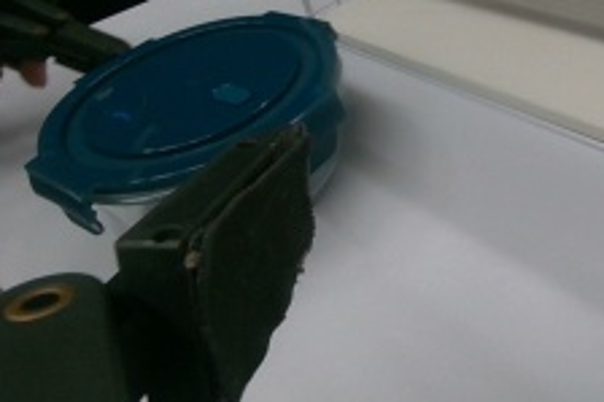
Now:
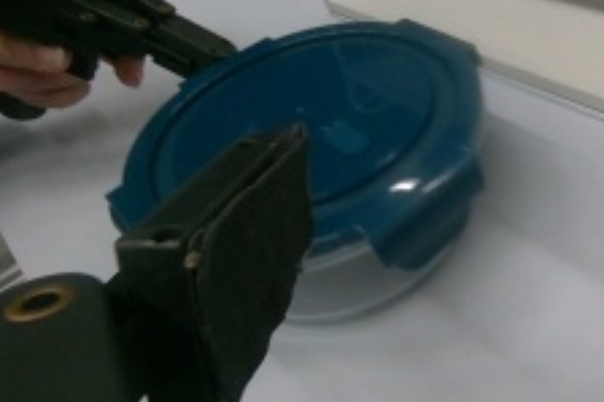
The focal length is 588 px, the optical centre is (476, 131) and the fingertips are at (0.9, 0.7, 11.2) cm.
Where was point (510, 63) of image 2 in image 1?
[493, 86]
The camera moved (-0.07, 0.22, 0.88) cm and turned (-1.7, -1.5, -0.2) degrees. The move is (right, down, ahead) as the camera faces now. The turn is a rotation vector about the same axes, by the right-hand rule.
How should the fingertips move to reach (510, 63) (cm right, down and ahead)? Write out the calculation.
Same point in image 1: (493, 86)
Lens distortion: small
Without the rotation = (493, 86) rotated by (1.7, 1.5, 0.2) degrees = (509, 68)
Shift in y = 68 - 63 = 5 px, too small to triangulate
Depth: about 34.7 cm
Right of the camera = (x - centre x) * depth / focal length = (510 - 476) * 34.7 / 588 = 2.0 cm
Down from the camera = (y - centre y) * depth / focal length = (63 - 131) * 34.7 / 588 = -4.0 cm
Offset = (right, down, depth) - fingertips = (2.0, -4.0, 34.7) - (0.9, 0.7, 11.2) = (1.1, -4.7, 23.5) cm
Between the fingers? no
